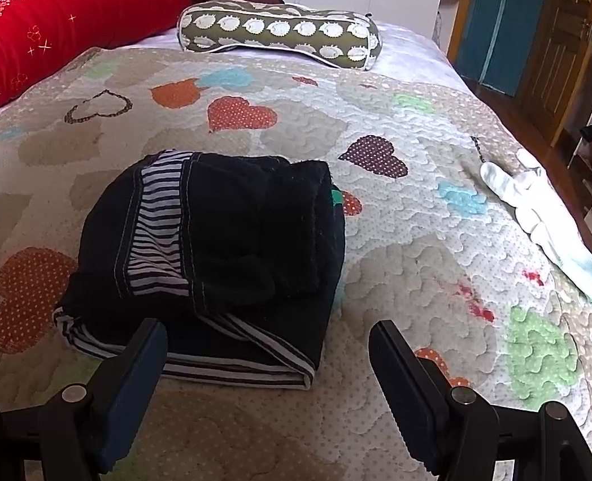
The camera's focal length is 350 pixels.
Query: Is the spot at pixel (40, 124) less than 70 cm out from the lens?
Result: yep
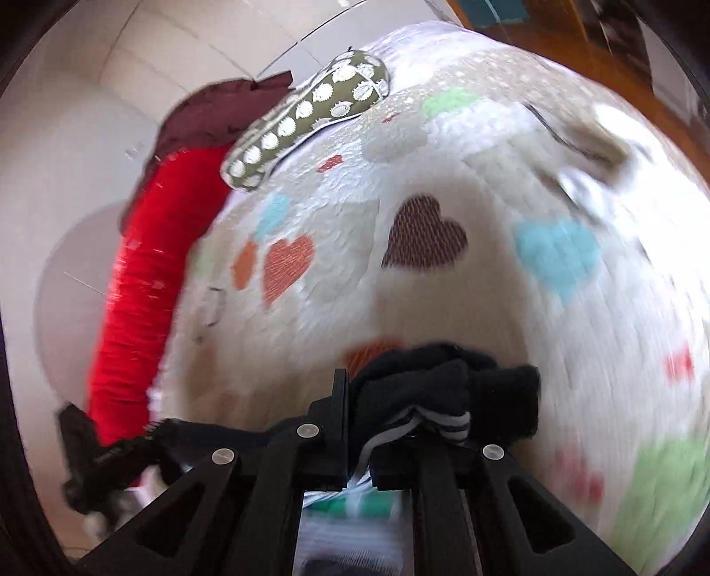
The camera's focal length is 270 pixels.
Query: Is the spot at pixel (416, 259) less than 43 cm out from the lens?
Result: yep
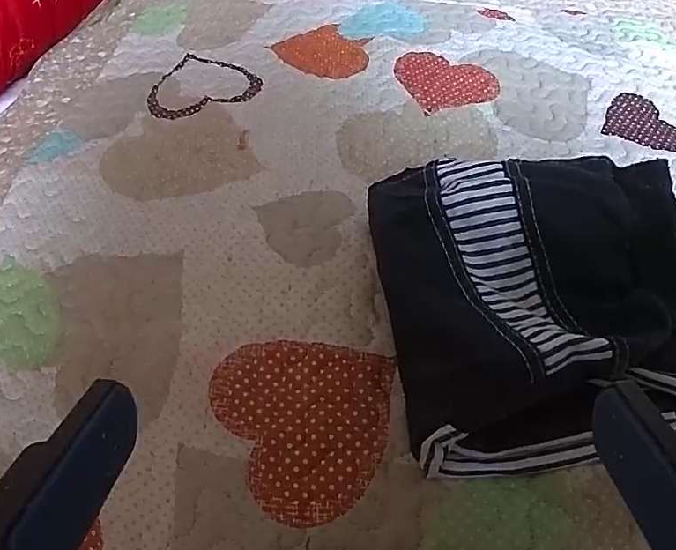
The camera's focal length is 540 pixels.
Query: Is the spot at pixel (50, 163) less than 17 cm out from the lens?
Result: nope
